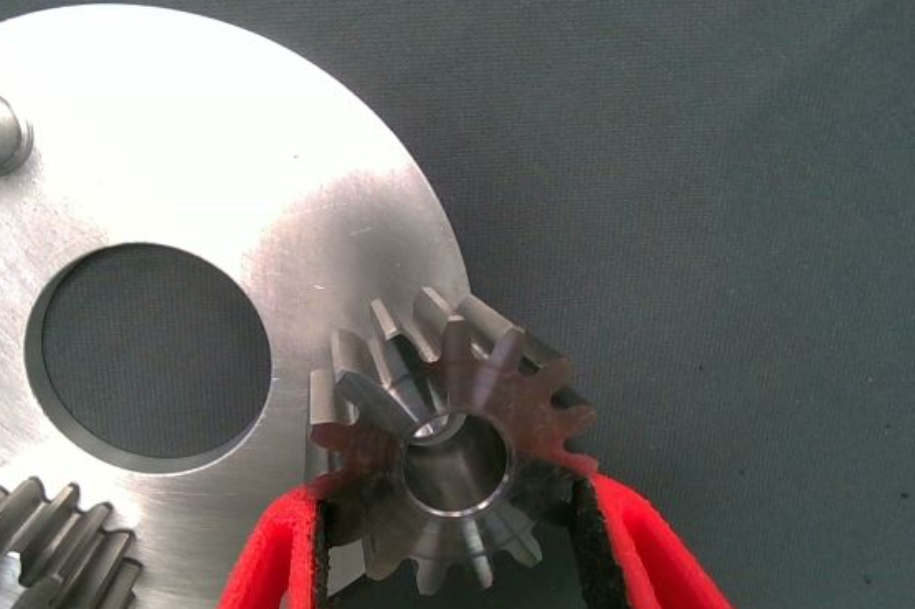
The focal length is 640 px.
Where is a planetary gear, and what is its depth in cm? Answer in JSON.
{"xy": [443, 416], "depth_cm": 8.6}
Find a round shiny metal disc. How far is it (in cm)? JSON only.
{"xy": [194, 137], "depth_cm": 11.6}
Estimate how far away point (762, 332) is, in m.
0.145
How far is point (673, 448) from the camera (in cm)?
15.1
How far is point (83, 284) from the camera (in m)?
0.127
